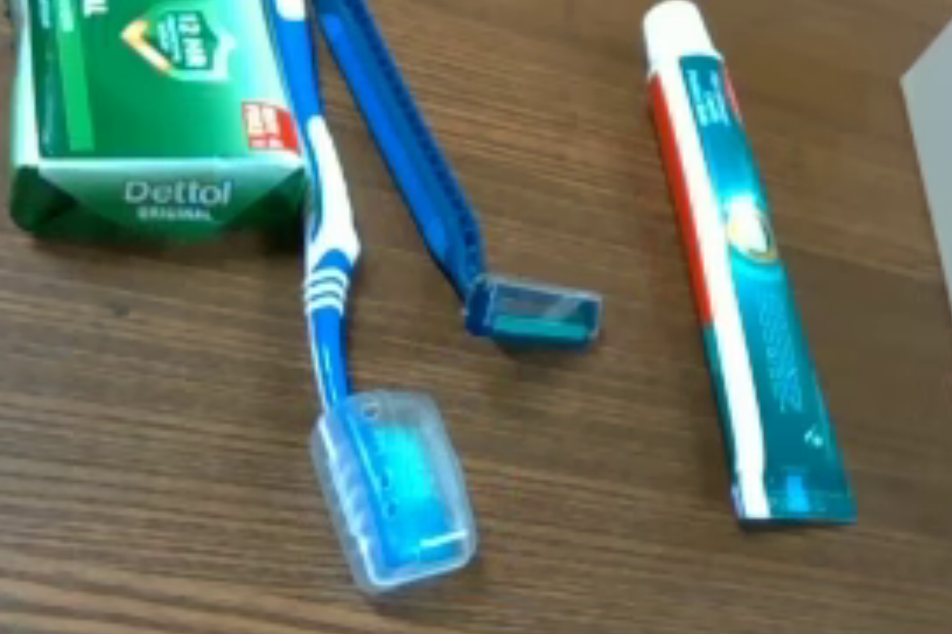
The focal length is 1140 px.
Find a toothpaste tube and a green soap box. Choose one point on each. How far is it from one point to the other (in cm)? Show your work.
Toothpaste tube: at (789, 478), depth ≈ 24.7 cm
Green soap box: at (152, 141), depth ≈ 21.5 cm
Gap in the image plane ≈ 14.5 cm
Depth gap = 24.7 - 21.5 = 3.2 cm
Total distance = sqrt(gap in the image plane^2 + depth gap^2) = sqrt(14.5^2 + 3.2^2) = 14.8 cm
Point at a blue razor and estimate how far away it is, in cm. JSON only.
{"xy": [526, 313], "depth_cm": 24.6}
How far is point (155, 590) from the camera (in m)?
0.198
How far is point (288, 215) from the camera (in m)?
0.240
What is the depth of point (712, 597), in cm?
23.7
